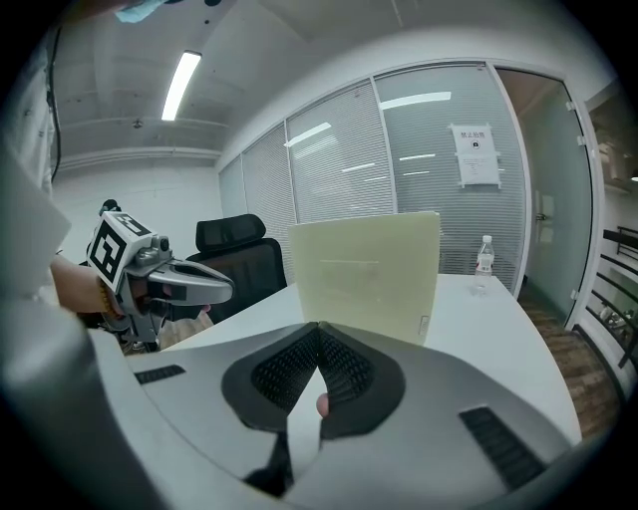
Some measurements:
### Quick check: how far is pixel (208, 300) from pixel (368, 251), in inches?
Approx. 8.1 in

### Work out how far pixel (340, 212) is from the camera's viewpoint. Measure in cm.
Approx. 139.3 cm

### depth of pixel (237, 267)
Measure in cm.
Approx. 66.2 cm

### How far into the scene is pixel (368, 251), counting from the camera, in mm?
Approx. 198 mm

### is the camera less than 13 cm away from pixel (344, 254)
No

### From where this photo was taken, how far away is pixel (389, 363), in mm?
Approx. 56 mm

